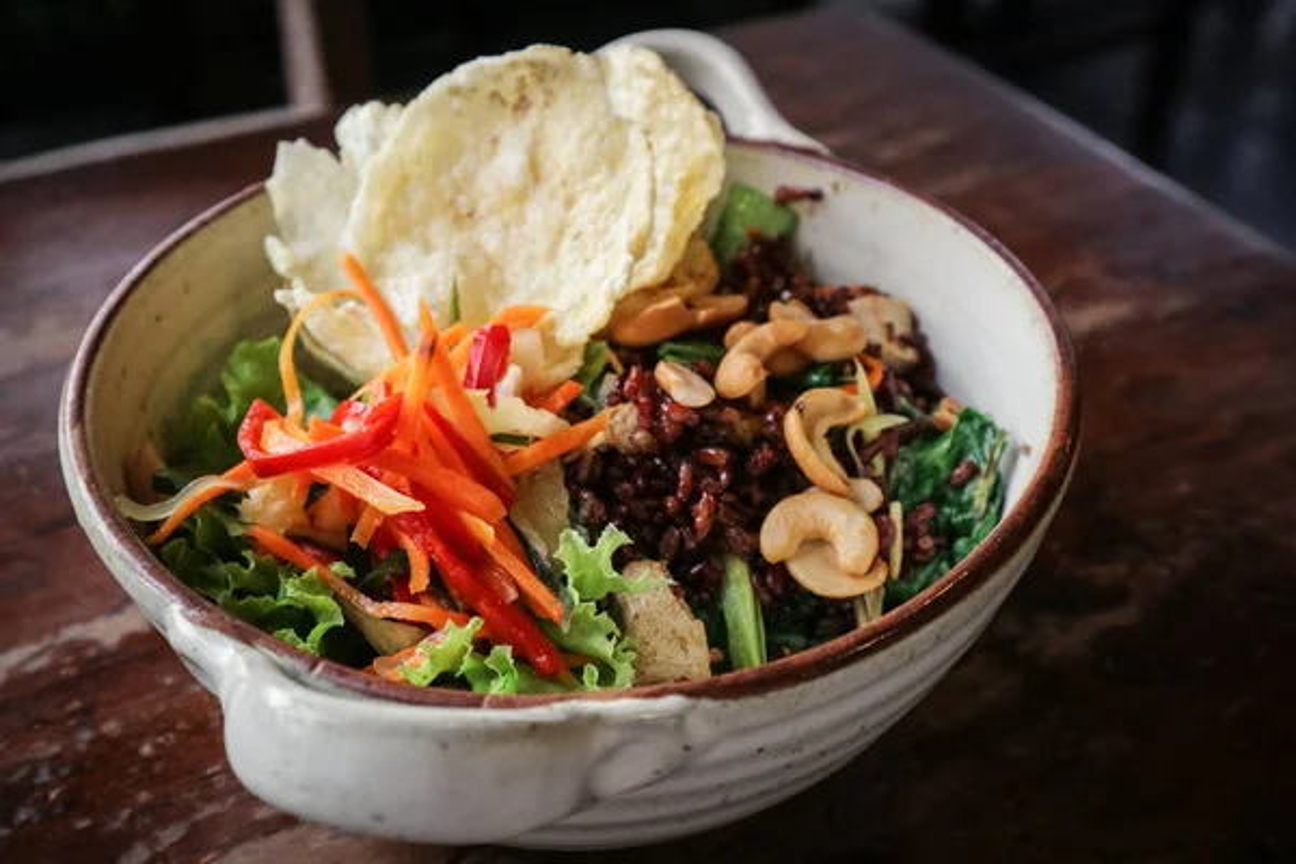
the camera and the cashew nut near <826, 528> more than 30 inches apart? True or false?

False.

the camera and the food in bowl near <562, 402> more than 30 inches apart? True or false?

False.

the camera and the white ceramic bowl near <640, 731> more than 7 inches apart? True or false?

True.

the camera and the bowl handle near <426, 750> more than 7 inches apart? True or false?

True.

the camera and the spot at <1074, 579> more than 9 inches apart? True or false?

True.

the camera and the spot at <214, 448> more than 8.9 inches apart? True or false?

True.

